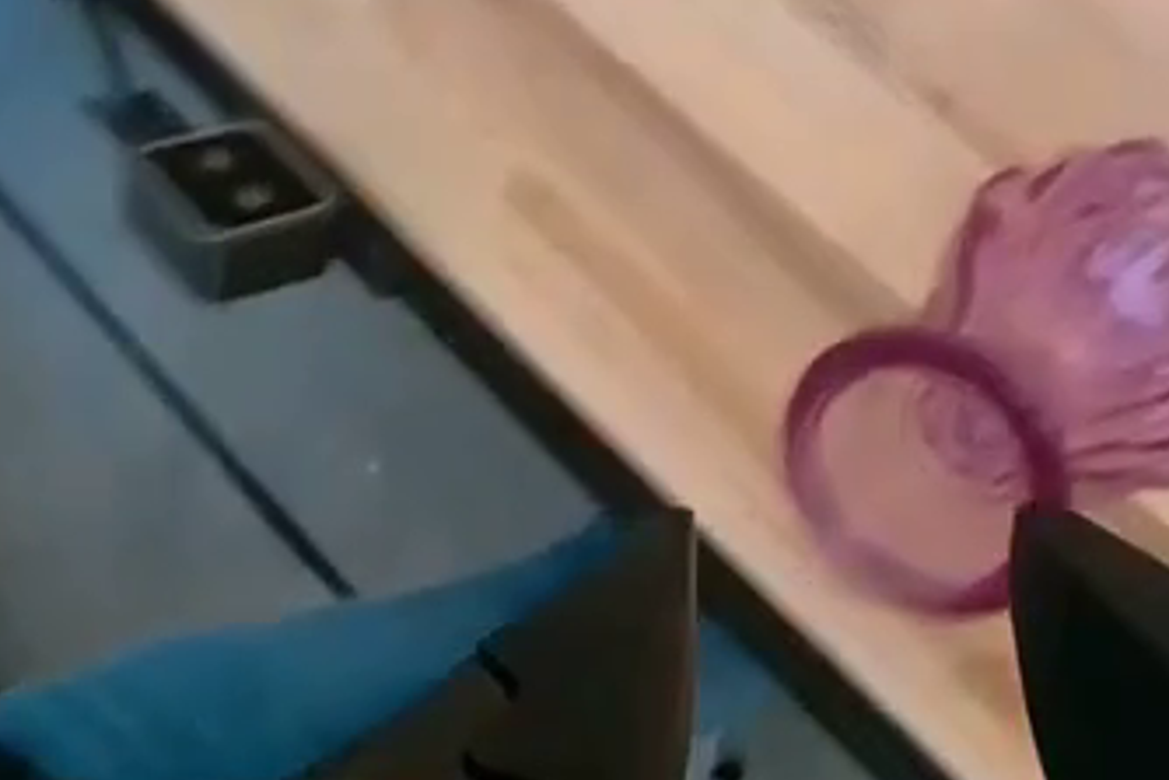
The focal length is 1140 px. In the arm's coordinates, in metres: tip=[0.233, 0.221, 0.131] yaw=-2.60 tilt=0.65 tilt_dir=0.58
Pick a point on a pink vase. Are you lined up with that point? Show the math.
Pink vase: pixel (1083, 372)
Spot straight below the gripper: (1014, 433)
Gap right in the picture ≈ -0.004 m
Gap up in the picture ≈ -0.003 m
Picture right, in the arm's axes = (cos(yaw), sin(yaw)) = (cos(-2.60), sin(-2.60)) = (-0.857, -0.516)
Picture up, in the arm's axes = (-sin(yaw), cos(yaw)) = (0.516, -0.857)
Move = gap right · picture right + gap up · picture up = -0.004 · (-0.857, -0.516) + (-0.003) · (0.516, -0.857) = (0.002, 0.005) m
Target = tip + move = (0.233, 0.221) + (0.002, 0.005) = (0.235, 0.226) m
Length of the move = √(0.002² + 0.005²) = 0.005 m
Lined up (within 0.02 m)? 0.005 < 0.02, so yes
